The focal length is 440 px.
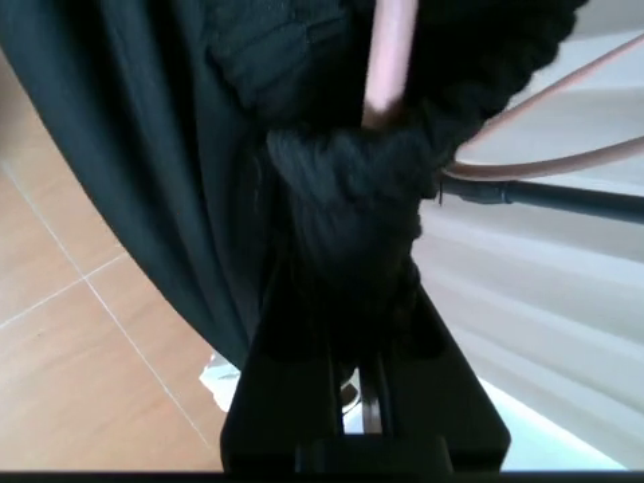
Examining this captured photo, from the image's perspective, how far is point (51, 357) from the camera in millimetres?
1052

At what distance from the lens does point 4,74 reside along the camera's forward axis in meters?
0.822

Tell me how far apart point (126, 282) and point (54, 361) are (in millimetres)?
264

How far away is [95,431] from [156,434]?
185mm

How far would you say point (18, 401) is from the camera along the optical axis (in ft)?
3.375

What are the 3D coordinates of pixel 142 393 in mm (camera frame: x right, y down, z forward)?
(-525, 446, 1231)

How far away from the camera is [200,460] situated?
142.5 centimetres

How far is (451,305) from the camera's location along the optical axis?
1.184m

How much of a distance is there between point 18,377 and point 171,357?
1.260 feet

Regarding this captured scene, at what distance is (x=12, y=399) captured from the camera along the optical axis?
1.018 meters

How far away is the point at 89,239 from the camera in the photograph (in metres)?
1.026

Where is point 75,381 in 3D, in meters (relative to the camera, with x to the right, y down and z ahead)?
(-0.653, 0.372, 1.103)

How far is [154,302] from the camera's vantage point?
1.176m

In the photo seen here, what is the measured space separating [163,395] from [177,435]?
6.81 inches

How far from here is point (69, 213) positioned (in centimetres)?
98.1

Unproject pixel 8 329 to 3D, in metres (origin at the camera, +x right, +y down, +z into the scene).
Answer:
(-0.743, 0.208, 0.976)
